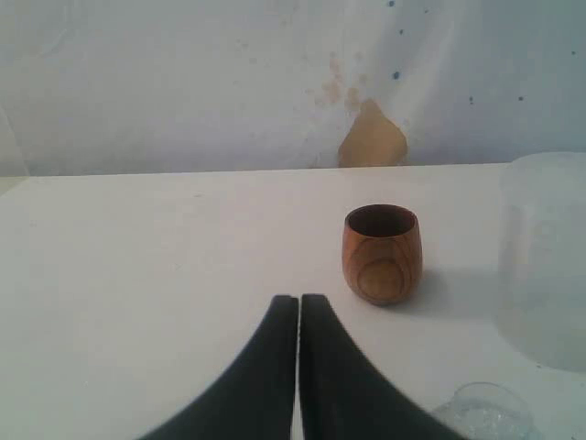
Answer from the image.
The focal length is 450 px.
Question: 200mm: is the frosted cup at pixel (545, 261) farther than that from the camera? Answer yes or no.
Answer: yes

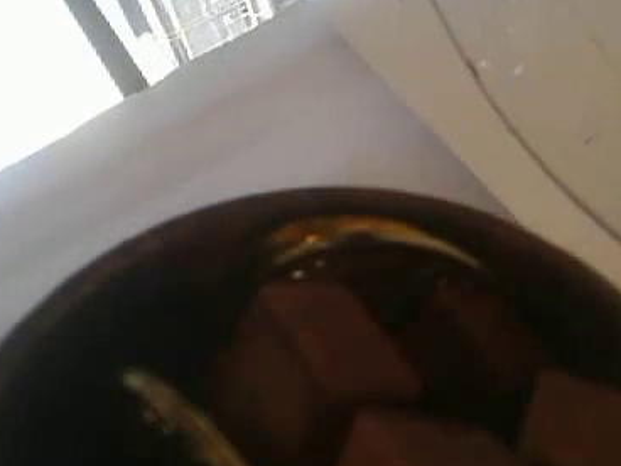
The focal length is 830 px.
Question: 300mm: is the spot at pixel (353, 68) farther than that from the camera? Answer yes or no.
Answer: yes

